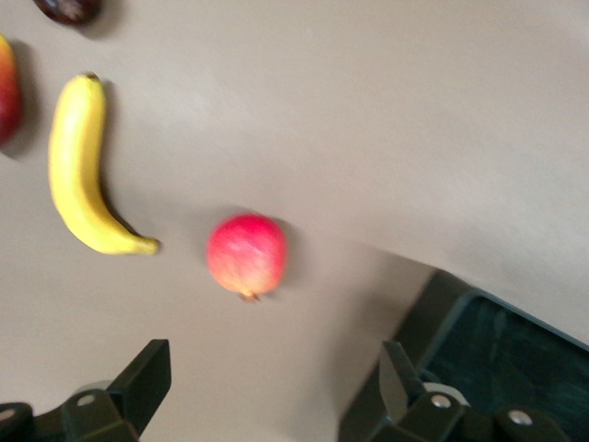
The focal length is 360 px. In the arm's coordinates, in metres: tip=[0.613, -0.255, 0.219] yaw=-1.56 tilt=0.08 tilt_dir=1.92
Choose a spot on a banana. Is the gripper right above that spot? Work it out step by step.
Banana: at (78, 166)
Spot straight below the gripper: (304, 258)
Offset right in the picture ≈ -0.226 m
Offset up in the picture ≈ 0.102 m
Picture right, in the arm's axes = (cos(yaw), sin(yaw)) = (cos(-1.56), sin(-1.56)) = (0.011, -1.000)
Picture up, in the arm's axes = (-sin(yaw), cos(yaw)) = (1.000, 0.011)
Move = offset right · picture right + offset up · picture up = -0.226 · (0.011, -1.000) + 0.102 · (1.000, 0.011) = (0.100, 0.227) m
Target = tip + move = (0.613, -0.255) + (0.100, 0.227) = (0.713, -0.028) m
Distance to move = √(0.100² + 0.227²) = 0.248 m
Lined up (within 0.02 m)? 0.248 ≥ 0.02, so no
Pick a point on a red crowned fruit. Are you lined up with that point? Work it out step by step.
Red crowned fruit: at (247, 254)
Spot straight below the gripper: (304, 258)
Offset right in the picture ≈ -0.046 m
Offset up in the picture ≈ 0.018 m
Picture right, in the arm's axes = (cos(yaw), sin(yaw)) = (cos(-1.56), sin(-1.56)) = (0.011, -1.000)
Picture up, in the arm's axes = (-sin(yaw), cos(yaw)) = (1.000, 0.011)
Move = offset right · picture right + offset up · picture up = -0.046 · (0.011, -1.000) + 0.018 · (1.000, 0.011) = (0.017, 0.046) m
Target = tip + move = (0.613, -0.255) + (0.017, 0.046) = (0.630, -0.209) m
Distance to move = √(0.017² + 0.046²) = 0.049 m
Lined up (within 0.02 m)? 0.049 ≥ 0.02, so no
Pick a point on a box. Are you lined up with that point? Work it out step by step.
Box: at (497, 354)
Spot straight below the gripper: (304, 258)
Offset right in the picture ≈ 0.207 m
Offset up in the picture ≈ -0.105 m
Picture right, in the arm's axes = (cos(yaw), sin(yaw)) = (cos(-1.56), sin(-1.56)) = (0.011, -1.000)
Picture up, in the arm's axes = (-sin(yaw), cos(yaw)) = (1.000, 0.011)
Move = offset right · picture right + offset up · picture up = 0.207 · (0.011, -1.000) + (-0.105) · (1.000, 0.011) = (-0.103, -0.208) m
Target = tip + move = (0.613, -0.255) + (-0.103, -0.208) = (0.510, -0.463) m
Distance to move = √((-0.103)² + (-0.208)²) = 0.232 m
Lined up (within 0.02 m)? 0.232 ≥ 0.02, so no
